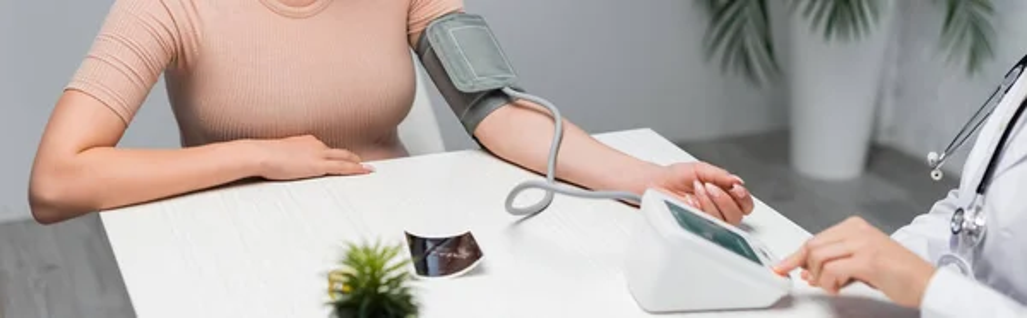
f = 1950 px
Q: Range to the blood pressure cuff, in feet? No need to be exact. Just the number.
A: 7
